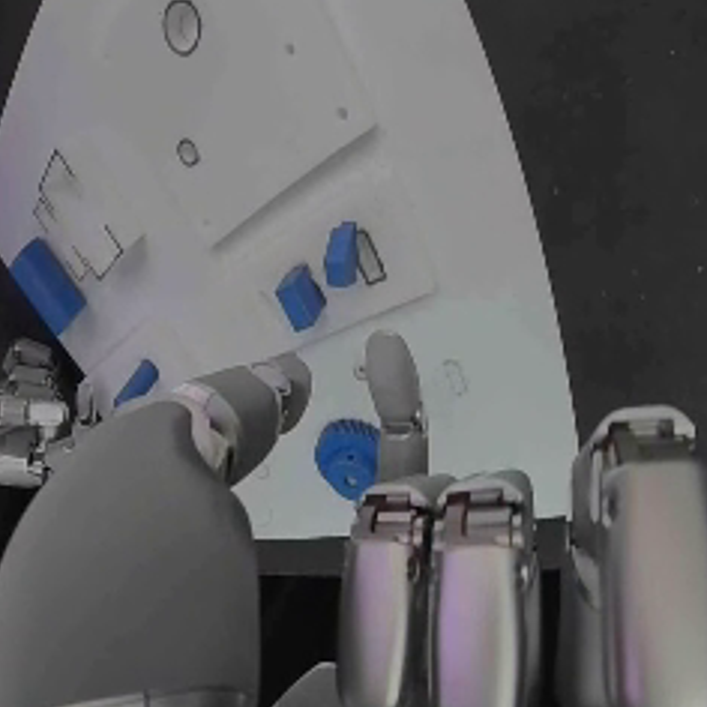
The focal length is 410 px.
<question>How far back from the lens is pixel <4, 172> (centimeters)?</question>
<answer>Around 23.7 cm.</answer>
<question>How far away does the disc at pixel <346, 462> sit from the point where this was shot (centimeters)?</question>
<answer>That's 26.7 cm.</answer>
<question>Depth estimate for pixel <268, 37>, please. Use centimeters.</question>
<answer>It's roughly 15.6 cm from the lens.</answer>
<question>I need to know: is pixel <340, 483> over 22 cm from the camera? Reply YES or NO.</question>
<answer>YES</answer>
